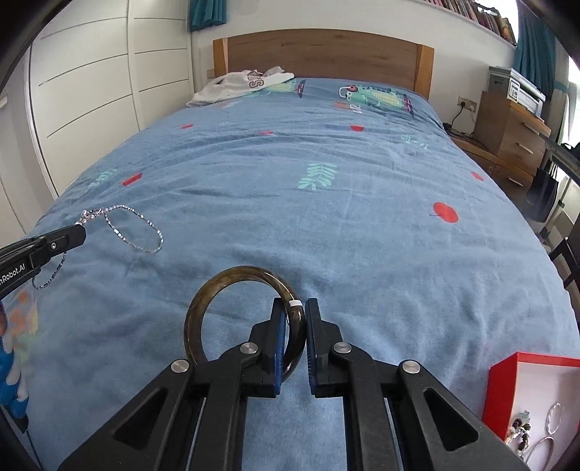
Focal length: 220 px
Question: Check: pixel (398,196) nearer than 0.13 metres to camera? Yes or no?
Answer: No

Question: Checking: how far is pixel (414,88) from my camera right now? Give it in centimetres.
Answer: Pixel (414,88) sits about 105.0 centimetres away.

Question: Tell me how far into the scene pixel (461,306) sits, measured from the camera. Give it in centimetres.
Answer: I'd estimate 16.5 centimetres.

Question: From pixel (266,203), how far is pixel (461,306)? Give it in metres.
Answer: Just about 0.245 metres.

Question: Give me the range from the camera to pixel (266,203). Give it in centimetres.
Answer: About 26.9 centimetres.

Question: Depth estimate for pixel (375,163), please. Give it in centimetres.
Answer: It's 37.6 centimetres away.

